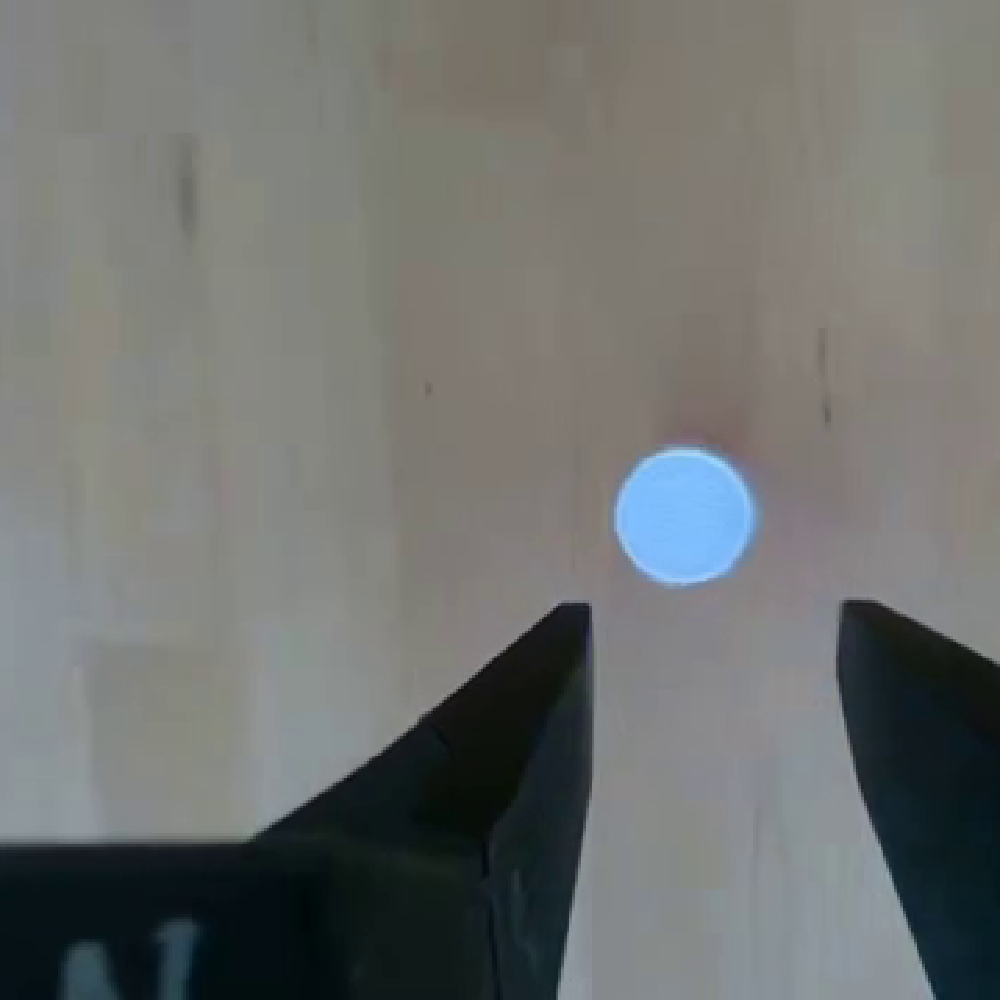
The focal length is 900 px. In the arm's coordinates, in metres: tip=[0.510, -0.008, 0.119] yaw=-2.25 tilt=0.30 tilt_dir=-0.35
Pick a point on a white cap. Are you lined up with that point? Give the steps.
White cap: at (684, 520)
Spot straight below the gripper: (723, 566)
Gap right in the image: about -0.008 m
Gap up in the image: about 0.008 m
Image right, in the arm's axes = (cos(yaw), sin(yaw)) = (cos(-2.25), sin(-2.25)) = (-0.628, -0.778)
Image up, in the arm's axes = (-sin(yaw), cos(yaw)) = (0.778, -0.628)
Move = gap right * image right + gap up * image up = -0.008 * (-0.628, -0.778) + 0.008 * (0.778, -0.628) = (0.011, 0.001) m
Target = tip + move = (0.510, -0.008) + (0.011, 0.001) = (0.521, -0.007) m
Length of the move = sqrt(0.011^2 + 0.001^2) = 0.011 m
Lined up (within 0.02 m)? 0.011 < 0.02, so yes
